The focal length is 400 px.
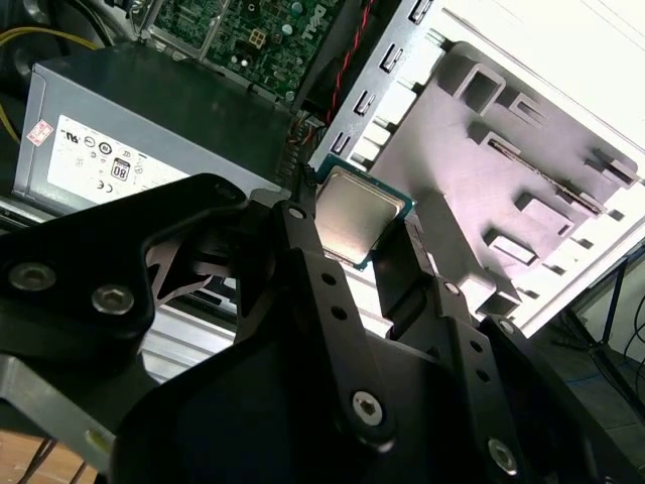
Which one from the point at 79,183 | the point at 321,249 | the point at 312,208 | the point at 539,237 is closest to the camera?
the point at 321,249

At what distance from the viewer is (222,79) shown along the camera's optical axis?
0.329 m

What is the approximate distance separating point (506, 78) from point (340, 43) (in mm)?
210

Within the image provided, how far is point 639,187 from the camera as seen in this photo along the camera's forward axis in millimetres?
387

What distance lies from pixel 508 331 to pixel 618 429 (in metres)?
2.511

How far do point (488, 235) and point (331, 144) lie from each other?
275 millimetres

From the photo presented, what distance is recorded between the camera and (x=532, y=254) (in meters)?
0.412

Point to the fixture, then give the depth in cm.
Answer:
(504, 151), 34.4 cm

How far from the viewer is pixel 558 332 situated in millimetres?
1512

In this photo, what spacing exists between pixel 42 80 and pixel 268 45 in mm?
169

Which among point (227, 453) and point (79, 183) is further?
point (79, 183)

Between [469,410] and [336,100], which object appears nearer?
[469,410]

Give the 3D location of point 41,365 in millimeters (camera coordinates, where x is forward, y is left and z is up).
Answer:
(62, 44, -20)

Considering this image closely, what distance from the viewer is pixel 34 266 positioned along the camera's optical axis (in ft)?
0.216

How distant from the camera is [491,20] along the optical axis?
1.025ft

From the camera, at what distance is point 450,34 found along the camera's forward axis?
12.62 inches

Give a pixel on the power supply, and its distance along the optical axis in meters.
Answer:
(121, 132), 0.208 meters

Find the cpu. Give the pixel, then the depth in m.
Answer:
[352,218], 0.153 m

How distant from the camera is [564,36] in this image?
1.036ft

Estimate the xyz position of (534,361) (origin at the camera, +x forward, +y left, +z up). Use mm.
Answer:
(107, -58, -33)
